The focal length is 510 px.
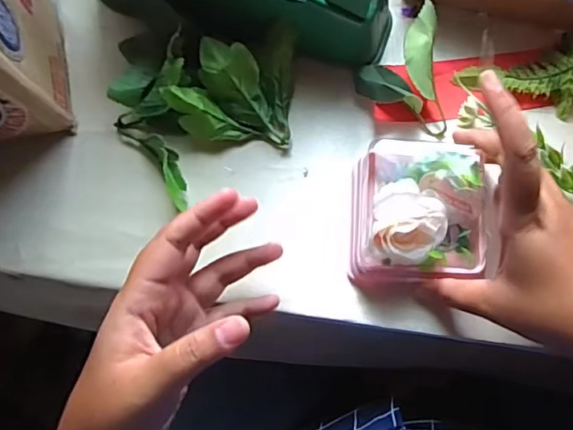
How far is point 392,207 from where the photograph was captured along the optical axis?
1.038 ft

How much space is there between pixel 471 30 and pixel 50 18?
31.4cm

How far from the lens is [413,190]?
12.42 inches

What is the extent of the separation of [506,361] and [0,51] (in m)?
0.508

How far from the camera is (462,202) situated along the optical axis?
1.053ft

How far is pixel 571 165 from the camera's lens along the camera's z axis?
34.0 cm

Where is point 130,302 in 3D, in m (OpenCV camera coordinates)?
(-0.077, 0.047, 0.284)

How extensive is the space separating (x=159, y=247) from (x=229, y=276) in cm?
5.7

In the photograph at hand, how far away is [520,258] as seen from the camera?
0.263m

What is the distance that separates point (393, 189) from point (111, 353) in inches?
7.04

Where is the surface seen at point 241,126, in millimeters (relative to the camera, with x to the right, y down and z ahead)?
(-26, -60, 385)

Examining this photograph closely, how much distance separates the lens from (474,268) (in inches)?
12.46

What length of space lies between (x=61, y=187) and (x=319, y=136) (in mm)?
182

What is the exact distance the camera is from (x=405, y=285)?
33.3 cm

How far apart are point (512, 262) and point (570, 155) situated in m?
0.129

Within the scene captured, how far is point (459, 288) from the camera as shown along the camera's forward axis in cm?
29.8

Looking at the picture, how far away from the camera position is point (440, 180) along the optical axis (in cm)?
32.2

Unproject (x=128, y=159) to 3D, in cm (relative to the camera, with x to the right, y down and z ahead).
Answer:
(-10.3, -3.5, 39.5)
